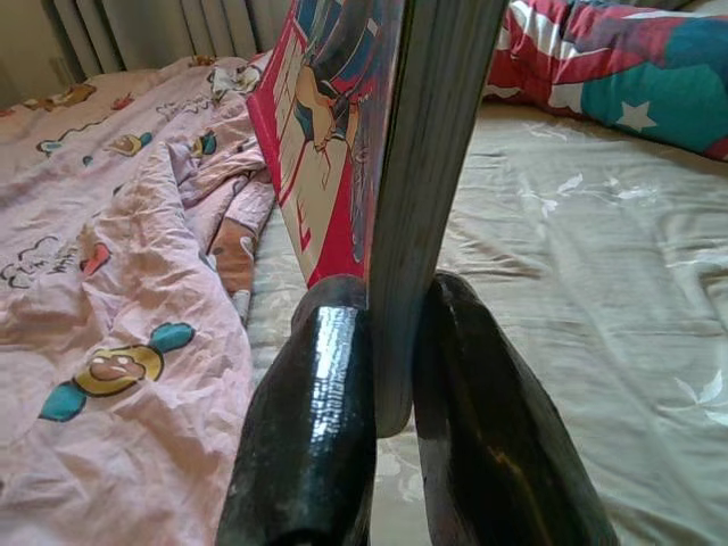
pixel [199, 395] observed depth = 39.1 centimetres
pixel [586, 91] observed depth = 82.8 centimetres
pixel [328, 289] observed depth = 8.1 centimetres
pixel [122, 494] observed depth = 33.6 centimetres
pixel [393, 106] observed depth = 6.3 centimetres
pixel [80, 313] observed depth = 50.3 centimetres
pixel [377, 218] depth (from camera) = 7.1 centimetres
